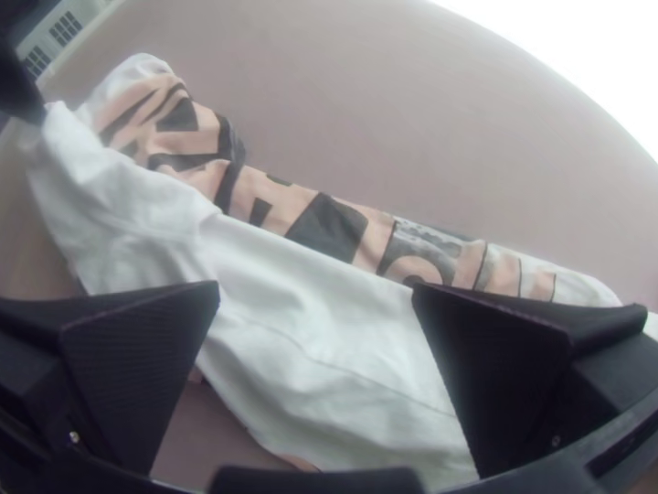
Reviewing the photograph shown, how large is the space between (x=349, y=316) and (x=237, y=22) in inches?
12.36

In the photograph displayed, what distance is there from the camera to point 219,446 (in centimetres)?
18.0

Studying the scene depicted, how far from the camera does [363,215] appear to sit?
0.20m

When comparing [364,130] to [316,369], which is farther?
[364,130]

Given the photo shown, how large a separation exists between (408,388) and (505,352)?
10.1 cm

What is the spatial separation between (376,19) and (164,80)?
21.1cm

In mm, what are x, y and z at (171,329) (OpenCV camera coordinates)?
(-41, 23, 74)

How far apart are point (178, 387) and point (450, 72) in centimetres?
28.5

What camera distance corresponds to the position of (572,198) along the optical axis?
195mm

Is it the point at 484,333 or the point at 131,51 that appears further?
the point at 131,51

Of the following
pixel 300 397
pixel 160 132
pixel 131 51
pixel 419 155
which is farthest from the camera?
pixel 131 51

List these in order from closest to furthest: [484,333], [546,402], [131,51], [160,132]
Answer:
[546,402]
[484,333]
[160,132]
[131,51]

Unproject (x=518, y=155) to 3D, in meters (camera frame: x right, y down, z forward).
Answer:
(0.150, -0.067, 0.207)

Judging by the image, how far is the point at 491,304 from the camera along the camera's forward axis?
66mm

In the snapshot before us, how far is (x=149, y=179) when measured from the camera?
0.521 feet

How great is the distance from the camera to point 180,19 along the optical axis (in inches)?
11.03

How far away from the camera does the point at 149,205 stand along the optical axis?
0.16 metres

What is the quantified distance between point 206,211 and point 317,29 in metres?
0.22

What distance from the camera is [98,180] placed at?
0.496 ft

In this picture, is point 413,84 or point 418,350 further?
point 413,84

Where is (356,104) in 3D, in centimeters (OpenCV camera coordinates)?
(2.2, -11.0, 22.7)

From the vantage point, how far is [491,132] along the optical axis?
213 millimetres

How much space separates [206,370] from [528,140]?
28.3cm
